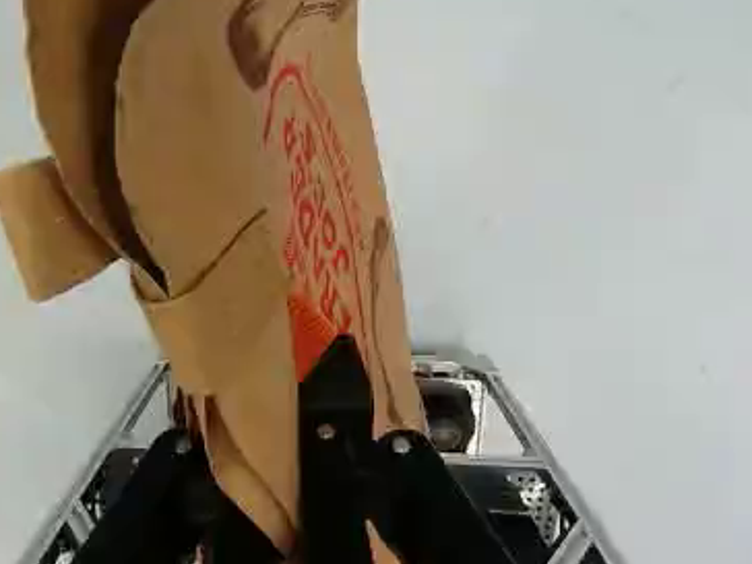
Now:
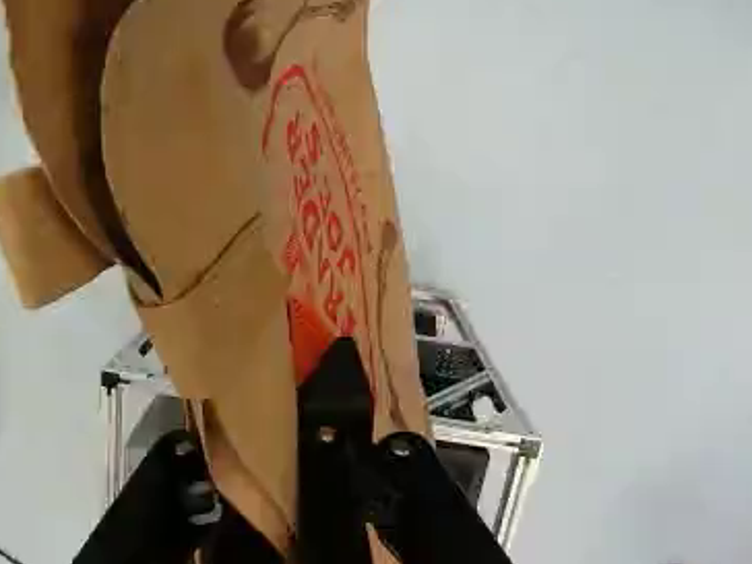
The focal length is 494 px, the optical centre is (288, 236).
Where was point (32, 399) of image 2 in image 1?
out of view
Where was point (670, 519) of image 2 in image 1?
out of view
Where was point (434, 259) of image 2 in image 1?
[480, 333]
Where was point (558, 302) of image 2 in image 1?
[633, 390]
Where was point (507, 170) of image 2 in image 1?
[581, 224]
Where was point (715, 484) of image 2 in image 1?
out of view
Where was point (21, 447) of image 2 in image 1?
out of view
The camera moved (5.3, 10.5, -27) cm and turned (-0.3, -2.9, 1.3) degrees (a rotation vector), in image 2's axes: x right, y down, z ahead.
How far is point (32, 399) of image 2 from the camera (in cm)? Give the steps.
Match in image 1: out of view, so can't triangulate
Depth ~ 131.1 cm
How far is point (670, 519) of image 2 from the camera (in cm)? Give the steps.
Match in image 1: out of view, so can't triangulate
Depth ~ 120.1 cm
